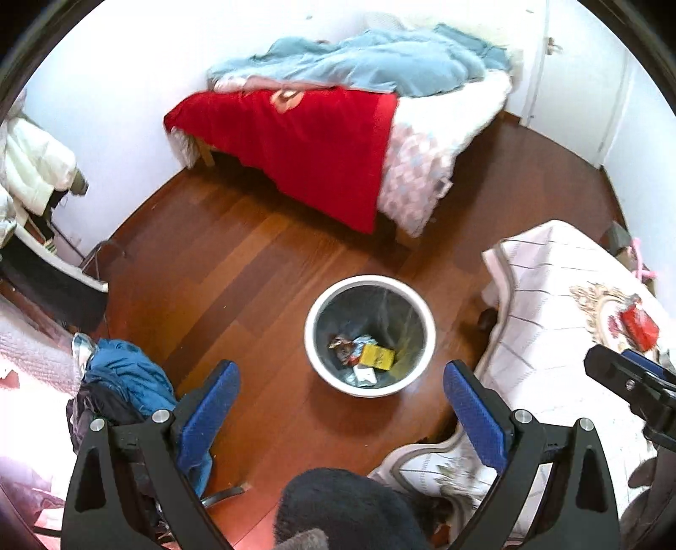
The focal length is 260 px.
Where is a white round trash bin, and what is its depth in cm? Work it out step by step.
Position in the image: (418, 313)
Opposite edges: (304, 329), (435, 343)
Size in the image = sqrt((435 - 304)^2 + (343 - 329)^2) = 132 px
Actual size ≈ 25.0 cm
Distance = focal length * actual size / size in the image = 260 * 25.0 / 132 = 49.2 cm
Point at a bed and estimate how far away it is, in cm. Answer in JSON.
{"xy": [338, 127], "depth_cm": 63.8}
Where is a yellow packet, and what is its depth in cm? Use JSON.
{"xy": [377, 356], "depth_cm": 65.7}
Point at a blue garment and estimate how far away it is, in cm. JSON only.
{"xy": [127, 372], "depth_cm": 51.7}
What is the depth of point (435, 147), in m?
0.53
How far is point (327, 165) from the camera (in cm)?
75.4
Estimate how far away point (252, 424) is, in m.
0.64
